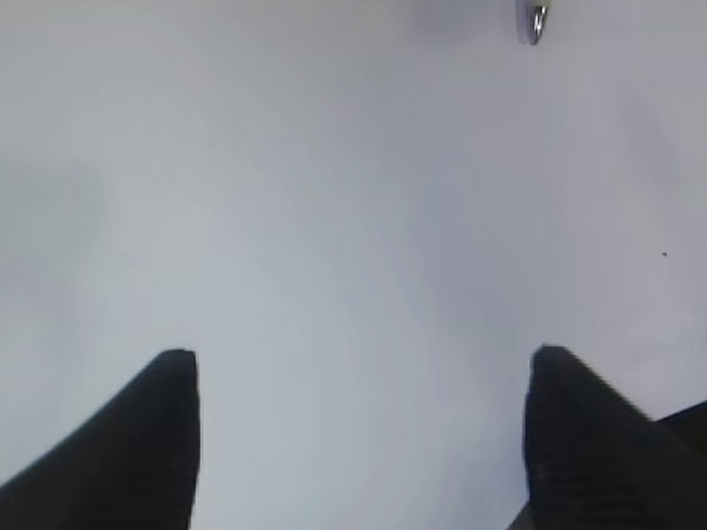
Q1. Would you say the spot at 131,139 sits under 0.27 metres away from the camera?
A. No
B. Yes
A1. A

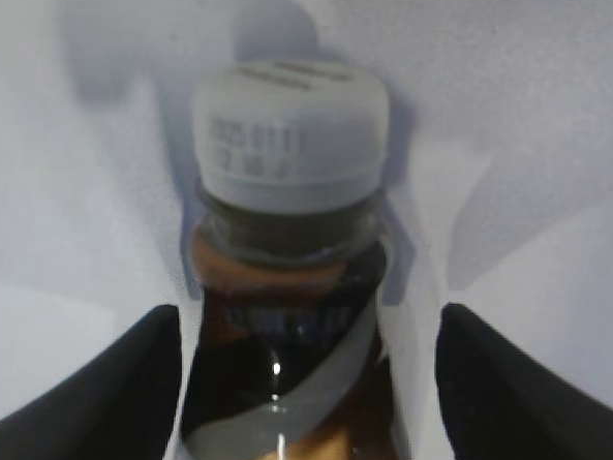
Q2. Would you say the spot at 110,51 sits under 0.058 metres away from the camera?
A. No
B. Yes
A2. A

